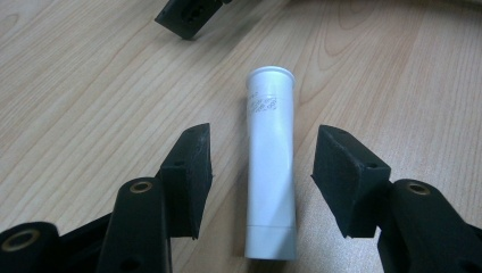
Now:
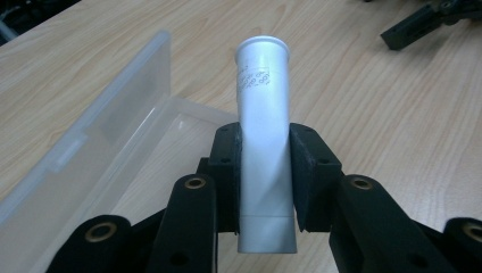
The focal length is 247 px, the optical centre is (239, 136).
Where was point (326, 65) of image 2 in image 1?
[89, 67]
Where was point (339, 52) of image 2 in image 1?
[114, 47]
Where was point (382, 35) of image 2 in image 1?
[157, 21]
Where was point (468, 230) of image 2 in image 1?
on the gripper
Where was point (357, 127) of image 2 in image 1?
[94, 166]
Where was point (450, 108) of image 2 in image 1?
[233, 122]
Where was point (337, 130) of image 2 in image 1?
[62, 173]
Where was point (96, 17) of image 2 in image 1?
out of view
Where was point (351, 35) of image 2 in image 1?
[141, 21]
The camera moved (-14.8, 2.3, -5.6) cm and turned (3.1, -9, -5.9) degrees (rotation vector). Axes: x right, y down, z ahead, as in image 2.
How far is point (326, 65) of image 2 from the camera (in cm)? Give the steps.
Same point in image 1: (89, 67)
Lens distortion: small
With the camera's turn undone = (89, 67) rotated by (-3.1, 9, 5.9) degrees = (146, 74)
Parallax in x = 146 - 326 = -180 px
Pixels from centre = 146 - 239 = -93 px
Depth = (focal length · move right - pixels from centre · move ahead) / parallax = (247 · (-14.8) - (-93) · (-5.6)) / (-180) = (-3655.6 - 520.8) / (-180) = -4176.4 / (-180) = 23.2 cm
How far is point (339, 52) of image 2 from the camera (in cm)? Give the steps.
Same point in image 1: (114, 47)
Lens distortion: small
With the camera's turn undone = (114, 47) rotated by (-3.1, 9, 5.9) degrees = (169, 57)
Parallax in x = 169 - 339 = -170 px
Pixels from centre = 169 - 239 = -70 px
Depth = (focal length · move right - pixels from centre · move ahead) / parallax = (247 · (-14.8) - (-70) · (-5.6)) / (-170) = (-3655.6 - 392) / (-170) = -4047.6 / (-170) = 23.8 cm
